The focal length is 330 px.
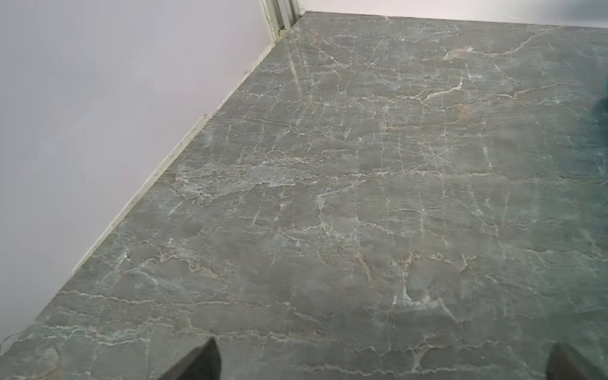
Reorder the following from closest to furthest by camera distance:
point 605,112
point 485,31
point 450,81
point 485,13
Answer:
1. point 605,112
2. point 450,81
3. point 485,31
4. point 485,13

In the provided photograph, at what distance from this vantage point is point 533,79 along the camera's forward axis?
0.838 feet

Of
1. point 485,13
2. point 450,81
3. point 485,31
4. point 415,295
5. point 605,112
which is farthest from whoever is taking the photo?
point 485,13

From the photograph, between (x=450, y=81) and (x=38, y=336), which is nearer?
(x=38, y=336)

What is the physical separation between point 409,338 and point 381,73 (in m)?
0.236

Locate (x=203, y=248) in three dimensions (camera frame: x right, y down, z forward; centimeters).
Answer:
(-6.2, 3.5, 23.6)

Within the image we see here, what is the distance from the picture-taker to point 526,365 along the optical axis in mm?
140

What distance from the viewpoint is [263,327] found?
192 millimetres

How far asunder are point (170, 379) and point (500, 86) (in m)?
0.295

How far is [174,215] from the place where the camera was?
0.860ft

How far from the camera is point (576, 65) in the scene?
253 mm

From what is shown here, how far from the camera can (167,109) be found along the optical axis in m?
0.329

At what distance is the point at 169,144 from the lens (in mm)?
332

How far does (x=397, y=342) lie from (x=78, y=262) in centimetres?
23.3

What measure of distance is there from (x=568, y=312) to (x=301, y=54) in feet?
1.084

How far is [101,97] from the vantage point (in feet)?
0.924

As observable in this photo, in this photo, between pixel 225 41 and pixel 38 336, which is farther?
pixel 225 41

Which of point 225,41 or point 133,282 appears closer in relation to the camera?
point 133,282

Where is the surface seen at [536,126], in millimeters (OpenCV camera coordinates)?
(178, -46, 223)

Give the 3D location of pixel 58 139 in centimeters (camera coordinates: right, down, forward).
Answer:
(-16.0, -3.3, 26.2)

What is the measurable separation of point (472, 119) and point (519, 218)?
0.307 feet

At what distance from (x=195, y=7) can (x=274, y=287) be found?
0.898 ft

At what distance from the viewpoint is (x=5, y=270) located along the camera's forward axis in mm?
244
